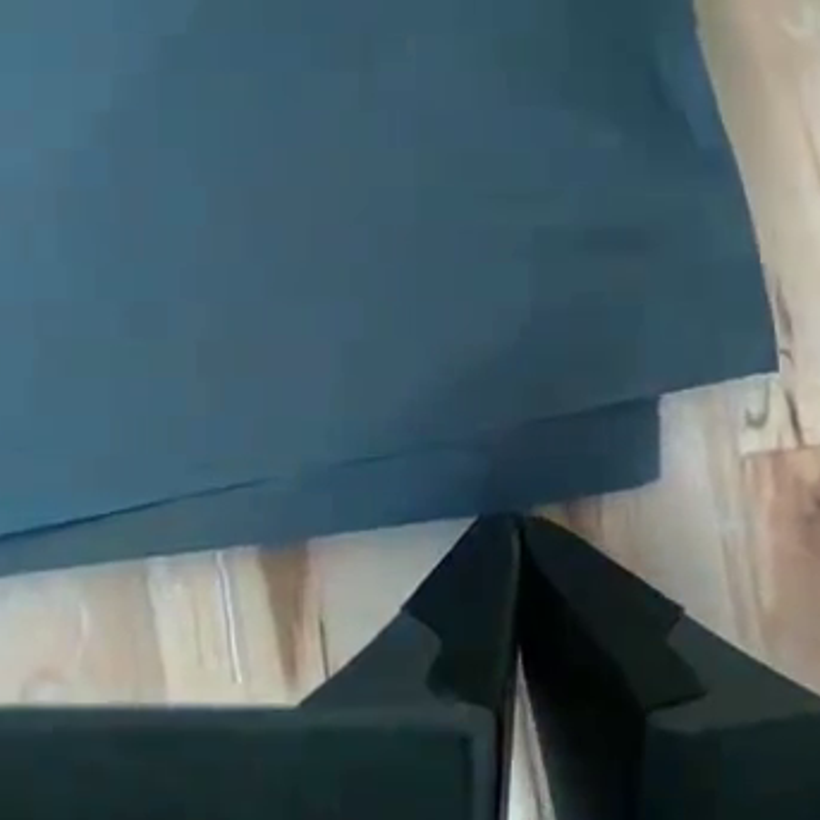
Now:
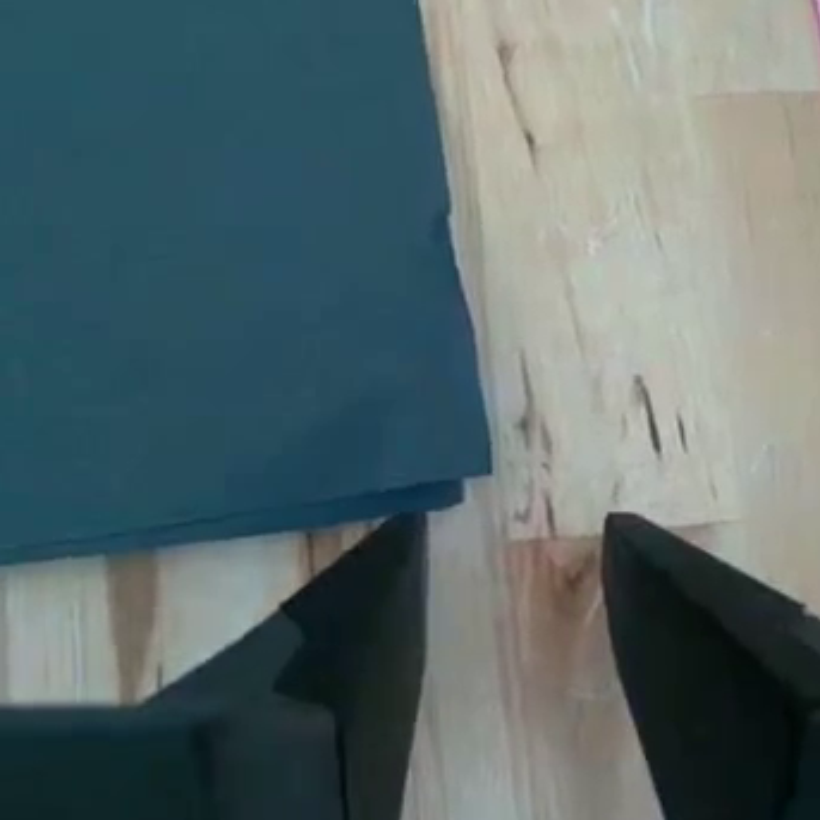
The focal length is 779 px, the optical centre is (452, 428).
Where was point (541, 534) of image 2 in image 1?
[783, 443]
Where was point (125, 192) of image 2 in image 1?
[233, 56]
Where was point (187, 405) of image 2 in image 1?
[330, 311]
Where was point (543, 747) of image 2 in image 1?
hidden
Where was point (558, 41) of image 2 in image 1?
out of view
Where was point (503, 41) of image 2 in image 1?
out of view
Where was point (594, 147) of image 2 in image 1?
out of view
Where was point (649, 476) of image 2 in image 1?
out of view
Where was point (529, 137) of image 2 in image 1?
out of view
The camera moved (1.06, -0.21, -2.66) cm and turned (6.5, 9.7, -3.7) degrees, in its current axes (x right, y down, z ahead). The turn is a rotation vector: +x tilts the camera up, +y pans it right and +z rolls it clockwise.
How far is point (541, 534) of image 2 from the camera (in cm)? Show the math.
Match in image 1: (783, 443)
Lens distortion: small
Corrected for the turn = (783, 443) rotated by (-6.5, -9.7, 3.7) degrees = (634, 545)
Shift in x = 634 − 541 = 93 px
Pixels from centre = 634 − 452 = 182 px
Depth = (focal length × move right − pixels from centre × move ahead) / shift = (779 × 1.06 − 182 × (-2.66)) / 93 = (825.74 − (-484.12)) / 93 = 1309.86 / 93 = 14.1 cm
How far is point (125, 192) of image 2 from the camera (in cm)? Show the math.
Match in image 1: (233, 56)
Lens distortion: small
Corrected for the turn = (233, 56) rotated by (-6.5, -9.7, 3.7) degrees = (120, 123)
Shift in y = 123 − 192 = -69 px
Pixels from centre = 123 − 428 = -305 px
Depth = (focal length × move down − pixels from centre × move ahead) / shift = (779 × (-0.21) − (-305) × (-2.66)) / (-69) = (-163.59 − 811.3) / (-69) = -974.89 / (-69) = 14.1 cm
